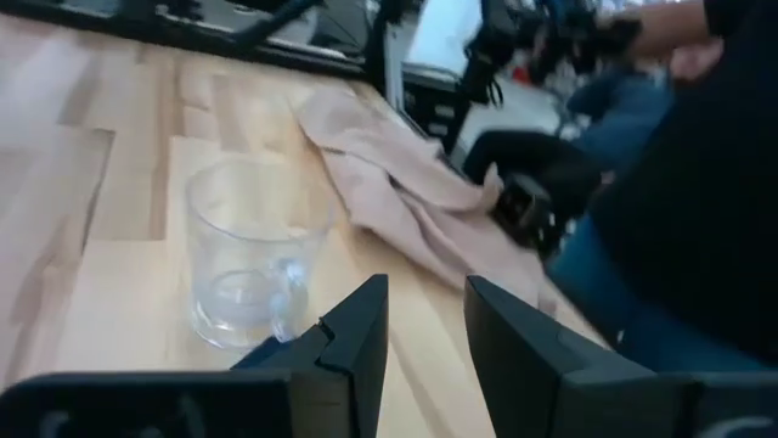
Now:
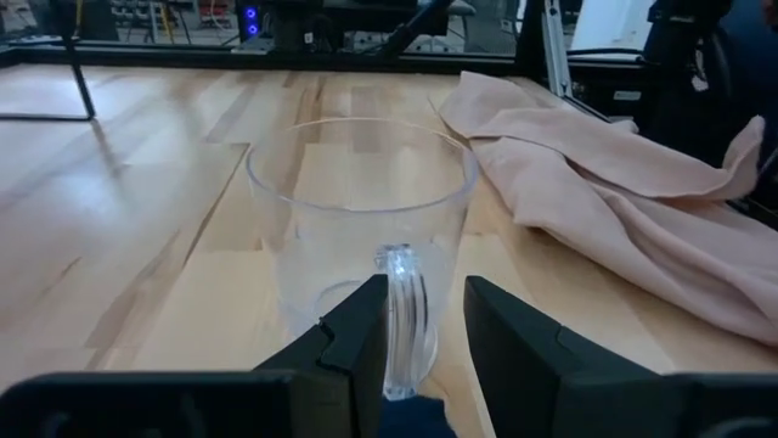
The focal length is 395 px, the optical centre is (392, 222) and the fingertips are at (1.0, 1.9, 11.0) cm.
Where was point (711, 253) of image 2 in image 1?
[462, 248]
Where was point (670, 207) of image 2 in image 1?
[447, 215]
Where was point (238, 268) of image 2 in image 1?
[136, 255]
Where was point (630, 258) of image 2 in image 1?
[421, 251]
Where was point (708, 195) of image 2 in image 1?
[468, 209]
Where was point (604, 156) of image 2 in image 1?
[414, 175]
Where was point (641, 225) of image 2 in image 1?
[429, 228]
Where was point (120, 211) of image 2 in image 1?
out of view
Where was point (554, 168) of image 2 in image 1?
[381, 185]
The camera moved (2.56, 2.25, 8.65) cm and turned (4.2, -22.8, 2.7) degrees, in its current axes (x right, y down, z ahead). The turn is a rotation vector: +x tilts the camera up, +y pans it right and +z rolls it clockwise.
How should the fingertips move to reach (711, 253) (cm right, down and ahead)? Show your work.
Same point in image 1: (462, 248)
Lens distortion: too large to triangulate
Depth by eye ≈ 19.2 cm
Right of the camera ≈ 15.7 cm
Down from the camera ≈ 1.5 cm
From the fingertips = (right, down, depth) - fingertips = (15.7, 1.5, 19.2) - (1.0, 1.9, 11.0) = (14.7, -0.4, 8.2) cm
Would closing now pinch that exact spot? no
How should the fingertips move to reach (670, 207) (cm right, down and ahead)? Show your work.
Same point in image 1: (447, 215)
Lens distortion: too large to triangulate
Depth by eye ≈ 23.1 cm
Right of the camera ≈ 16.5 cm
Down from the camera ≈ -0.9 cm
From the fingertips = (right, down, depth) - fingertips = (16.5, -0.9, 23.1) - (1.0, 1.9, 11.0) = (15.5, -2.8, 12.1) cm
Would closing now pinch that exact spot? no
